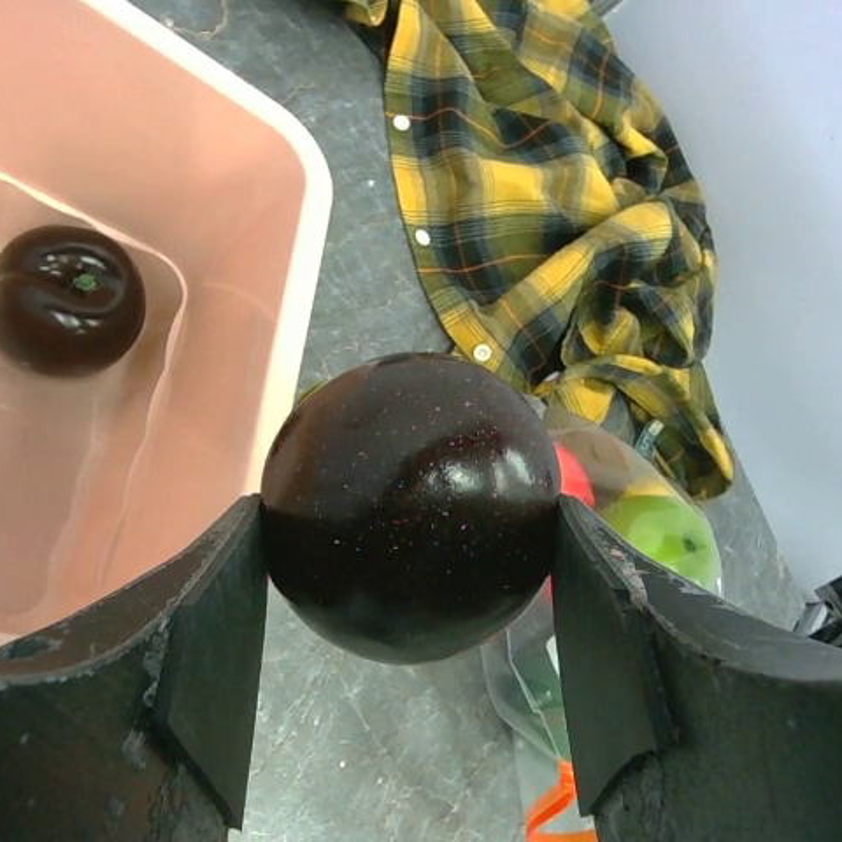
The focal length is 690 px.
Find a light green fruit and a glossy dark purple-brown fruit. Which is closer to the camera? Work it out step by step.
Light green fruit: at (667, 530), depth ≈ 40.3 cm
Glossy dark purple-brown fruit: at (409, 486), depth ≈ 12.2 cm
Depths: 12.2 < 40.3
Closer: glossy dark purple-brown fruit
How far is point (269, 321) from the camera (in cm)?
23.9
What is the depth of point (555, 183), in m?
0.548
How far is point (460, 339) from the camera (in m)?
0.498
